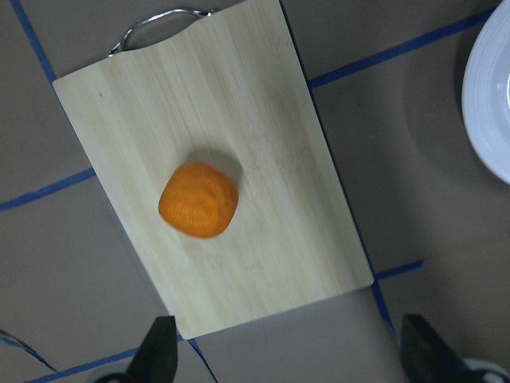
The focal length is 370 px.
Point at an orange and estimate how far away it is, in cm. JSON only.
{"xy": [199, 199], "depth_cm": 31.4}
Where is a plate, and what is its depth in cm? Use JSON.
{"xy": [486, 88], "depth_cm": 32.3}
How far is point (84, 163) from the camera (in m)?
0.380
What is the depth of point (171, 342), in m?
0.139
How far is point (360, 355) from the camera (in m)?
0.445
